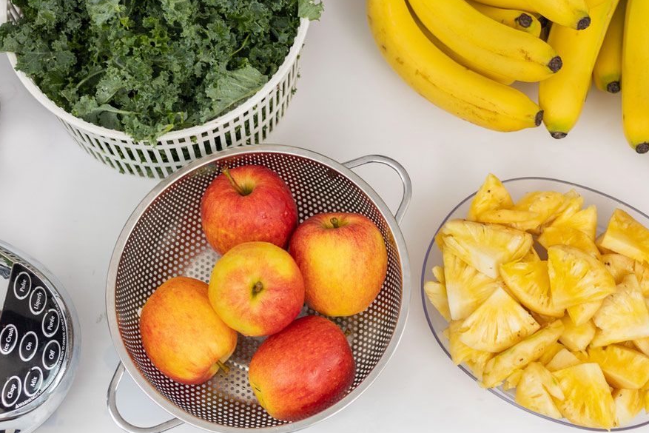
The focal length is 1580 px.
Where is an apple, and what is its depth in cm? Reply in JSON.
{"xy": [184, 331], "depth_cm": 111.2}
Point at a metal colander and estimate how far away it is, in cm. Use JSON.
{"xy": [191, 256], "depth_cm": 121.9}
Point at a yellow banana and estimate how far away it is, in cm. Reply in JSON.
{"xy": [647, 49], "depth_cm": 124.3}
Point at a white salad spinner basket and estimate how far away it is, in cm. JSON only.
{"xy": [224, 125], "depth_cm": 119.4}
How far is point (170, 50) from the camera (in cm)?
114.4
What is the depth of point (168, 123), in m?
1.146
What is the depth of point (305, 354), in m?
1.109
